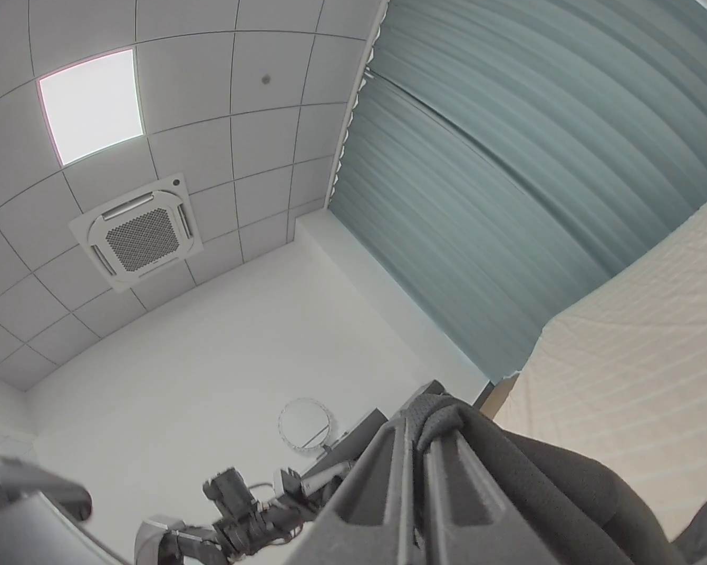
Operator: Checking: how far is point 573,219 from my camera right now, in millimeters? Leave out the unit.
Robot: 1365
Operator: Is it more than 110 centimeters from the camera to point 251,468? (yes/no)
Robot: yes
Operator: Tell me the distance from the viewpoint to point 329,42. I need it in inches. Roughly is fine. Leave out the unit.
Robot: 68
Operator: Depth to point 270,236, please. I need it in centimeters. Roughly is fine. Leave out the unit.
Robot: 322
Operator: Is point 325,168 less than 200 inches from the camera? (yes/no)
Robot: yes
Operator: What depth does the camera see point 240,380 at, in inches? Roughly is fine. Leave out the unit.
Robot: 101
